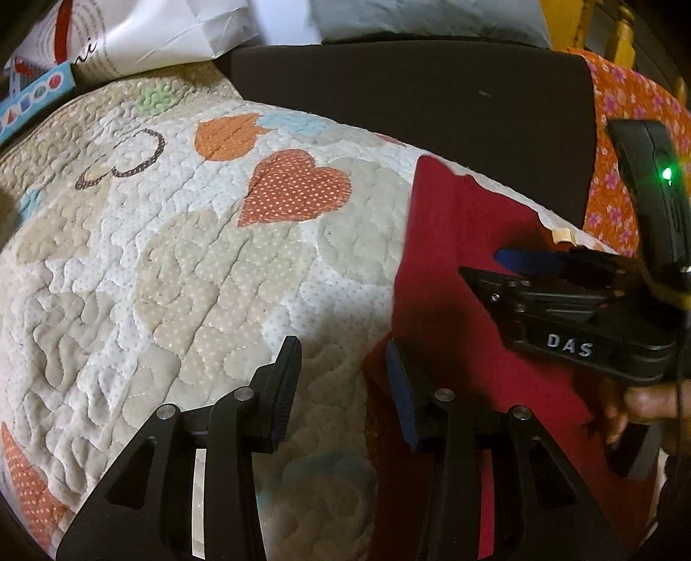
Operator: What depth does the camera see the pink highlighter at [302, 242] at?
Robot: I can't see the pink highlighter here.
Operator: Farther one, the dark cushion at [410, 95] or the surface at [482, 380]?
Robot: the dark cushion at [410, 95]
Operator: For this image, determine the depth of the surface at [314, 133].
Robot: 252 mm
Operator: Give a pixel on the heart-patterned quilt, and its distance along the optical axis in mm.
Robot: [173, 258], 143 mm
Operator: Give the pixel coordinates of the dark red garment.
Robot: [457, 275]
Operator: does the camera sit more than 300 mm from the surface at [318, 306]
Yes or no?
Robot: no
